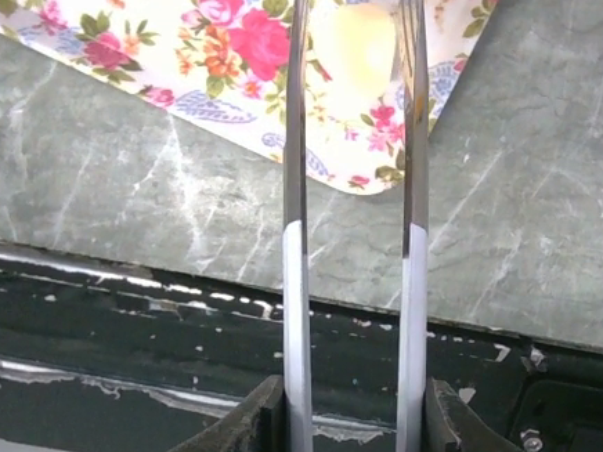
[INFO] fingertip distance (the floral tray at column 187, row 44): 17.8 centimeters.
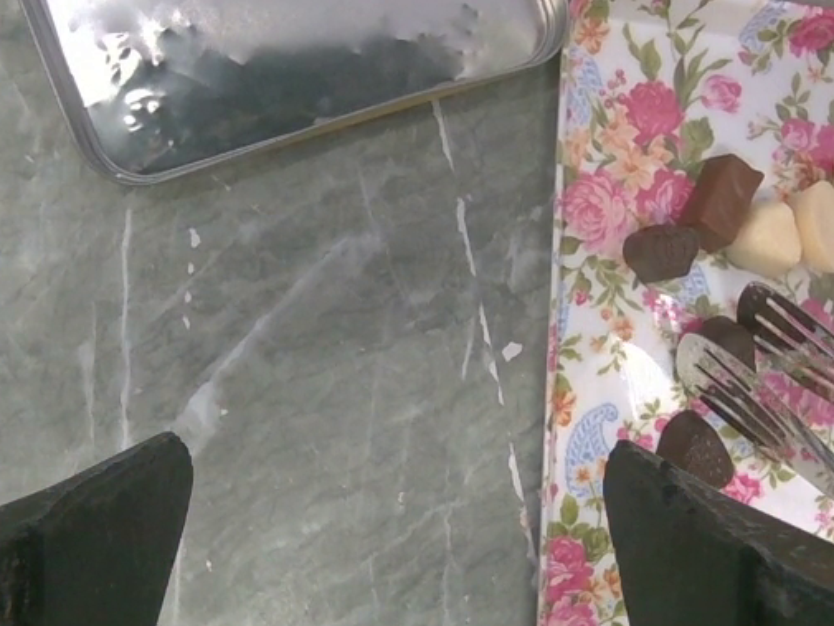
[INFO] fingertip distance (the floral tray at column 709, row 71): 24.3 centimeters.
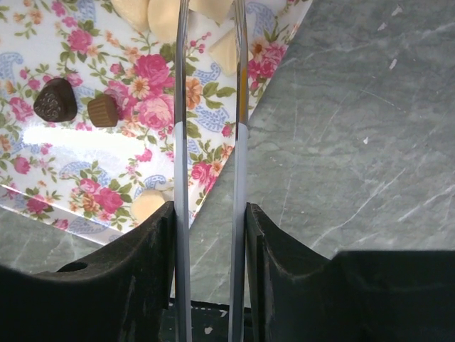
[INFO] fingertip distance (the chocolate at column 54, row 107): 16.5 centimeters.
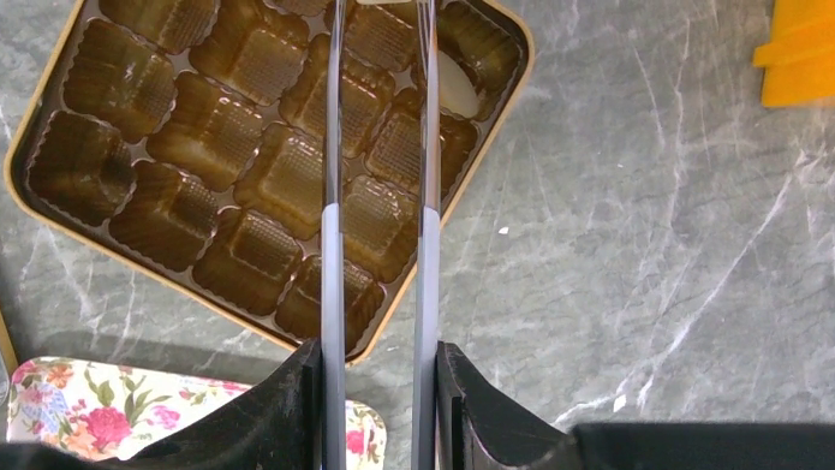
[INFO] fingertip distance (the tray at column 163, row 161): 15.8 centimeters.
